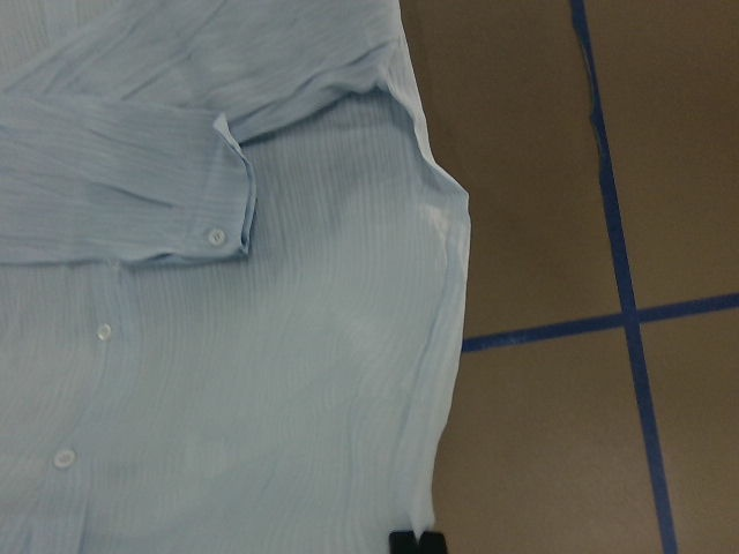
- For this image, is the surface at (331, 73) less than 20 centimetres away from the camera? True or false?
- False
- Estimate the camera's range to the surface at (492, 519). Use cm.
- 38.7 centimetres
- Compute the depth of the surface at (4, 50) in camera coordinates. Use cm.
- 41.6 centimetres
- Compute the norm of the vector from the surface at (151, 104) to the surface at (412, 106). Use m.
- 0.197 metres
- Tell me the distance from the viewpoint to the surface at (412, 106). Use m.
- 0.382 metres
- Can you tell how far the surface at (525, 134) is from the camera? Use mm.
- 377 millimetres
